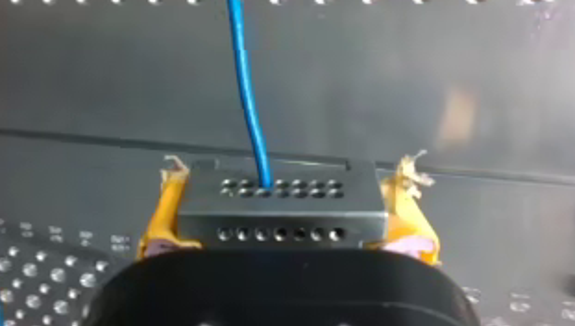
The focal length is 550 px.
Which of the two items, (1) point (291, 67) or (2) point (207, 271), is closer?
(2) point (207, 271)

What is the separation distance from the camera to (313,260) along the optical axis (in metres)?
0.085

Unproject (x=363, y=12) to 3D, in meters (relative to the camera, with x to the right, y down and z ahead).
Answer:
(0.031, -0.063, 0.230)

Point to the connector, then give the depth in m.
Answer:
(278,204), 0.115 m

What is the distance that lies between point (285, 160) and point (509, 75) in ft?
0.333

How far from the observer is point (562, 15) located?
209 millimetres

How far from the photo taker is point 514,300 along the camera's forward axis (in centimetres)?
24.0

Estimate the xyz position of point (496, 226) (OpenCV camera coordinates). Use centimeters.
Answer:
(8.8, 2.7, 23.5)

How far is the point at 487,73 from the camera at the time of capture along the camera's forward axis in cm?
22.2

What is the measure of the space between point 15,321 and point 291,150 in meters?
0.212

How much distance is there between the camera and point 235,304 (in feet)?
0.252

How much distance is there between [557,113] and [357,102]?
7.8 cm

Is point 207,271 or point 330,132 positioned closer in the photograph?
point 207,271

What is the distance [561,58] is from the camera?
213mm

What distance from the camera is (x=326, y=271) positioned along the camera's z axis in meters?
0.083

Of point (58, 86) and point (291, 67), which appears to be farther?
point (58, 86)

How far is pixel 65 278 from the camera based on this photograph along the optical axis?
0.316m

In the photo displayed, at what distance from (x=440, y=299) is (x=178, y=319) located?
37mm

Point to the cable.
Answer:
(246, 71)
